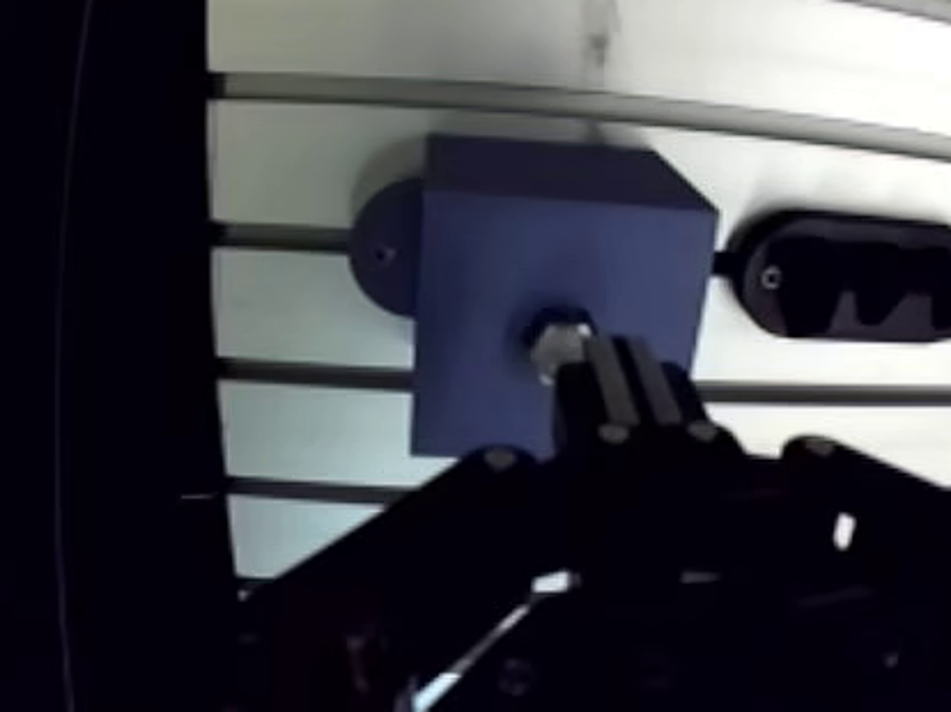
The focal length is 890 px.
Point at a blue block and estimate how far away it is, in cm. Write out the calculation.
Location: (566, 223)
Opposite edges: (418, 293), (698, 311)
Apparent size = √((698 - 418)² + (311 - 293)²) = 281 px
True size ≈ 7.2 cm
Distance = focal length × true size / apparent size = 890 × 7.2 / 281 = 22.8 cm
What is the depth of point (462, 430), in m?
0.235
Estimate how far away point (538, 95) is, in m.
0.280
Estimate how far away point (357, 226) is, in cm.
27.9
